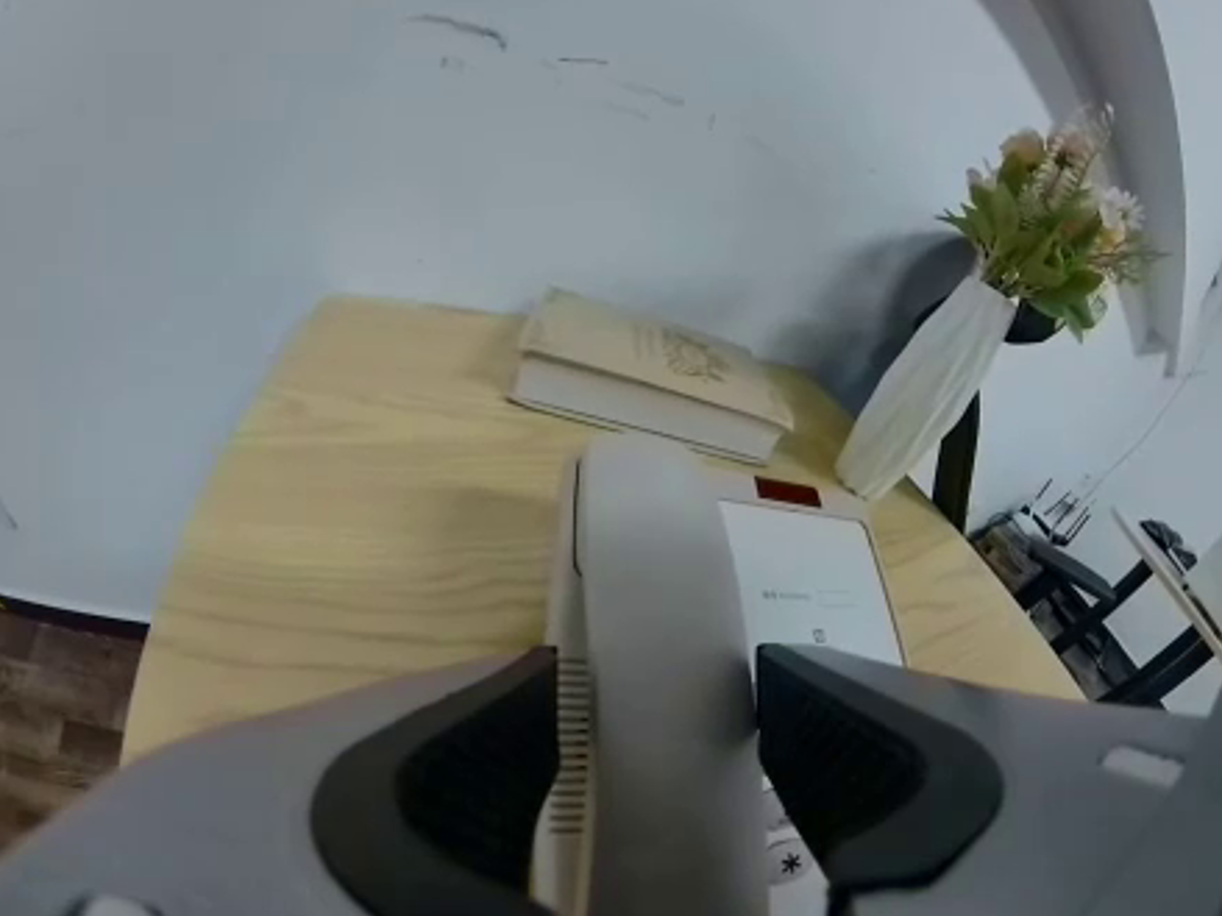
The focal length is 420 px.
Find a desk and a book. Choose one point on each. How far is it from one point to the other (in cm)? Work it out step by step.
Desk: pixel (318, 552), depth: about 16.9 cm
Book: pixel (638, 377), depth: about 30.5 cm
Offset across the image: about 18.3 cm
Depth offset = 30.5 - 16.9 = 13.6 cm
Straight-line distance = sqrt(offset across the image^2 + depth offset^2) = sqrt(18.3^2 + 13.6^2) = 22.8 cm
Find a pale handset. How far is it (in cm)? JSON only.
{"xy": [655, 602], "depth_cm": 8.9}
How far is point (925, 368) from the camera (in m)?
0.31
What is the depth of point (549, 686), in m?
0.08
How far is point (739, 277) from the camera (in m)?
0.49
